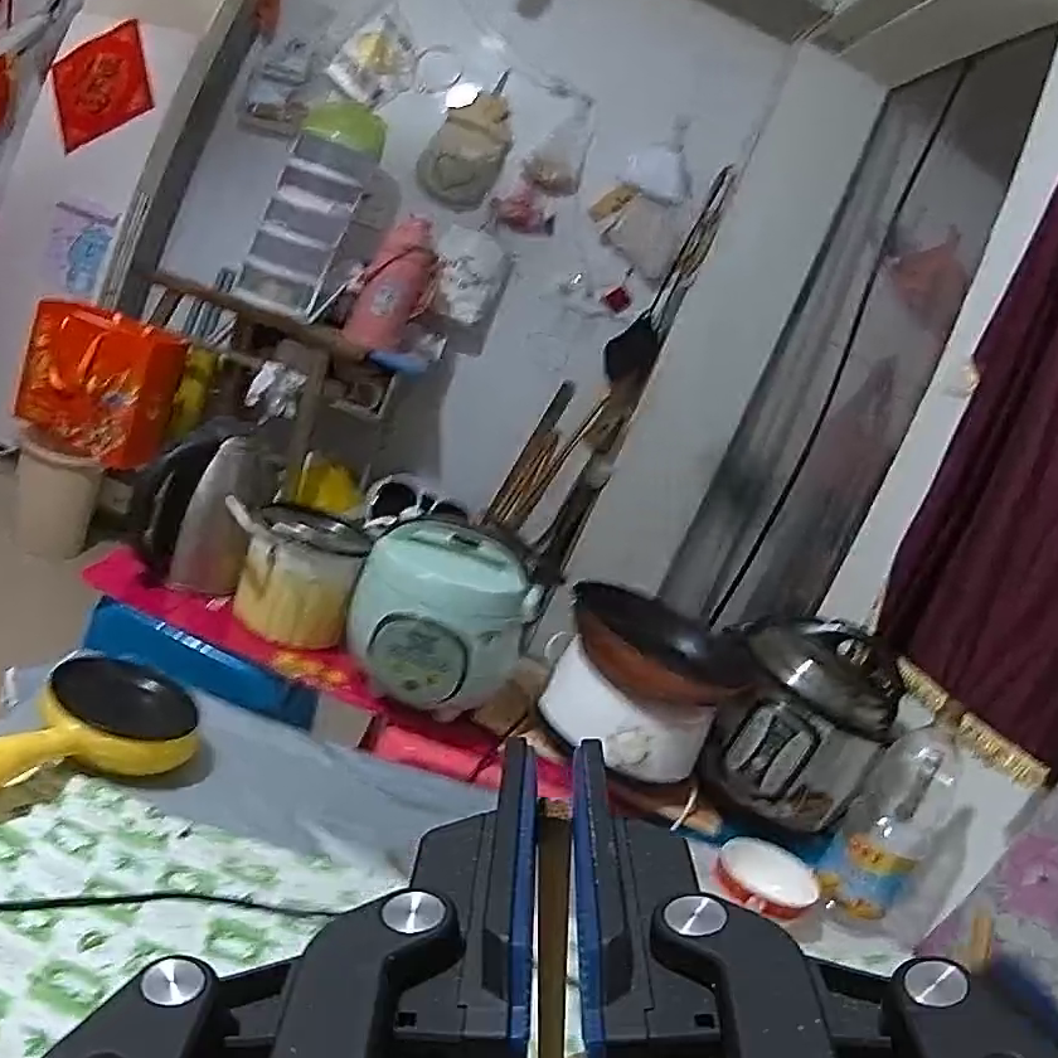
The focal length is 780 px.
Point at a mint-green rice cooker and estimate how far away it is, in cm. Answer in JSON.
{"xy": [438, 615], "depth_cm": 85.8}
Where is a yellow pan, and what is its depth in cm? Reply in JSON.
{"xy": [117, 718], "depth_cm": 58.3}
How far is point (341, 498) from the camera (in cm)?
212.6
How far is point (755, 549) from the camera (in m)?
2.354
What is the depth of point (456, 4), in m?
1.967
